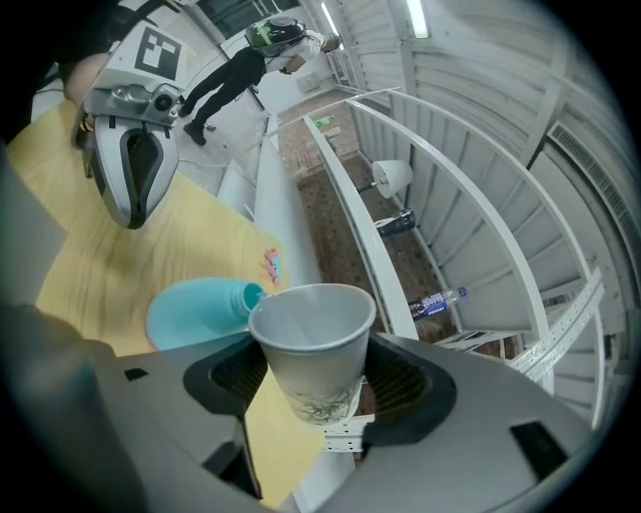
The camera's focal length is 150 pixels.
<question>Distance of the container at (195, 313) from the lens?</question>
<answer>3.5 inches</answer>
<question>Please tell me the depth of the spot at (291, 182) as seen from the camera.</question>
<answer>54.7 inches</answer>
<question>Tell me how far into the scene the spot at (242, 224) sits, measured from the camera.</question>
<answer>13.3 inches</answer>
